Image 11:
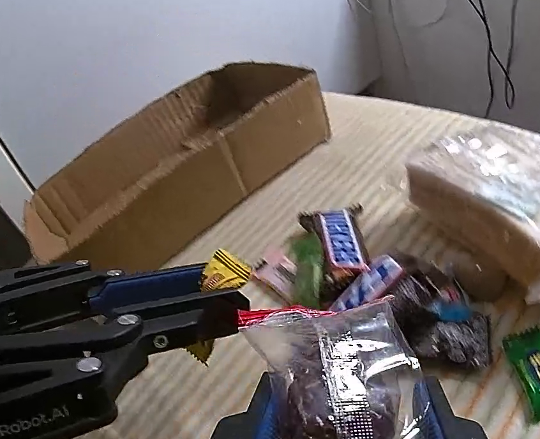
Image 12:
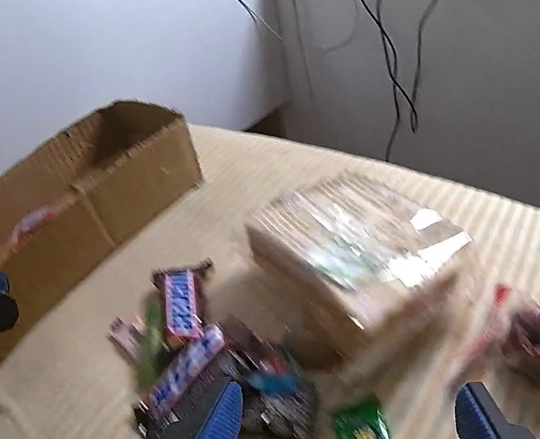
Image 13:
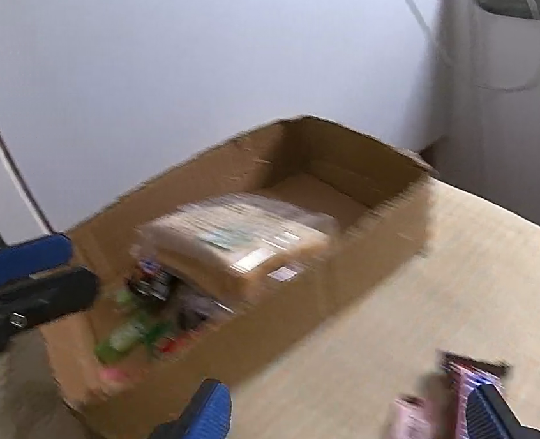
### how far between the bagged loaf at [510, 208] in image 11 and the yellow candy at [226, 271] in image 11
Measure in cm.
Around 13.5 cm.

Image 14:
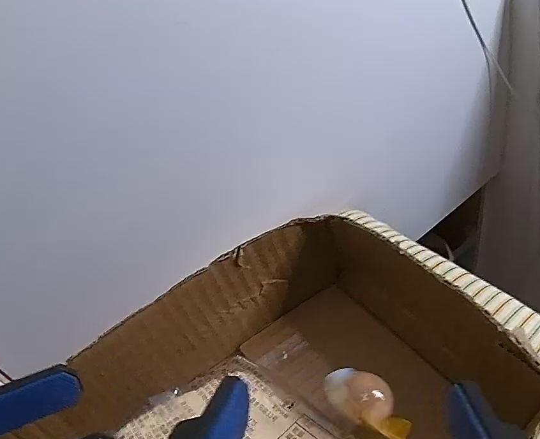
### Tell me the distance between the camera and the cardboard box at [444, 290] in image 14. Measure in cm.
Around 16.6 cm.

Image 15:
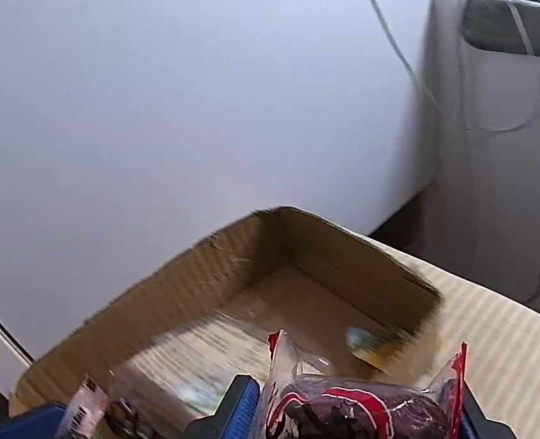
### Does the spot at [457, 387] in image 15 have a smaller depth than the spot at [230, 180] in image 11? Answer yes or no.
Yes.

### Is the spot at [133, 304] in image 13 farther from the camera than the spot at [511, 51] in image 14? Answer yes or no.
No.

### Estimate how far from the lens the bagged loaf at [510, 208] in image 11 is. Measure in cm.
Around 16.4 cm.

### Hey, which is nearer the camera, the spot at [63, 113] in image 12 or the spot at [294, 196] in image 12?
The spot at [294, 196] in image 12.

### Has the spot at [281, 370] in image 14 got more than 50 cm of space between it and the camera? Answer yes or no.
No.

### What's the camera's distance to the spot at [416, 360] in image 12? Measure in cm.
Around 18.3 cm.

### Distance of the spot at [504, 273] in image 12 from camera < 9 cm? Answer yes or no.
No.

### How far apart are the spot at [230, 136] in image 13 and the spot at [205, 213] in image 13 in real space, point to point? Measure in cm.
Around 16.7 cm.

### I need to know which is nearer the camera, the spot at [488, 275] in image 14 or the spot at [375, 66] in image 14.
The spot at [375, 66] in image 14.

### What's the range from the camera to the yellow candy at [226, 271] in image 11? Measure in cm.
Around 16.3 cm.

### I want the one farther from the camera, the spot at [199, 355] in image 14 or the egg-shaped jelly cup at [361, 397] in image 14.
The spot at [199, 355] in image 14.

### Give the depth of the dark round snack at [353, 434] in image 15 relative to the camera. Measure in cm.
Around 7.7 cm.

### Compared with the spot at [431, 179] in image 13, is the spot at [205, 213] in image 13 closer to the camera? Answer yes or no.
No.

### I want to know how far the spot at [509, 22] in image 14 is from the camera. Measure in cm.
Around 38.7 cm.

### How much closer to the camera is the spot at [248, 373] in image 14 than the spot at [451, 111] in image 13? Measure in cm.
45.3 cm.

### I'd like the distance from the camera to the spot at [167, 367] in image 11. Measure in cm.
Around 21.5 cm.

